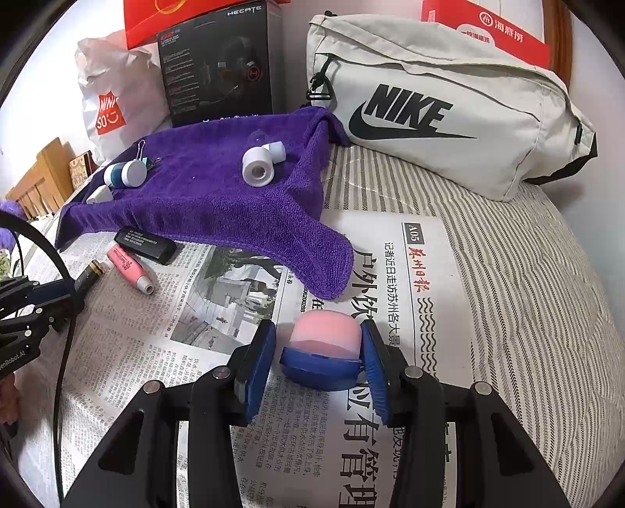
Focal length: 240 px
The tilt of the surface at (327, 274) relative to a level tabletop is 57°.
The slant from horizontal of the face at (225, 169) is 1°.
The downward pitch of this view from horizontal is 47°.
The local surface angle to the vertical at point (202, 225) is 3°.
